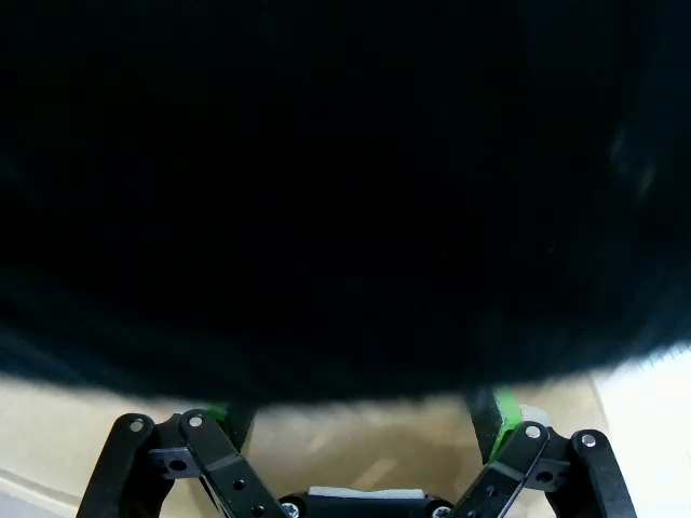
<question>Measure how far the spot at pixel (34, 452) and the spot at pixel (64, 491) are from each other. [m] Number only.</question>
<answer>0.041</answer>
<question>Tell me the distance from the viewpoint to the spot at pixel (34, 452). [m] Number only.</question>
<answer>0.189</answer>
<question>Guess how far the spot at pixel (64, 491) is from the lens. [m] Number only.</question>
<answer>0.177</answer>
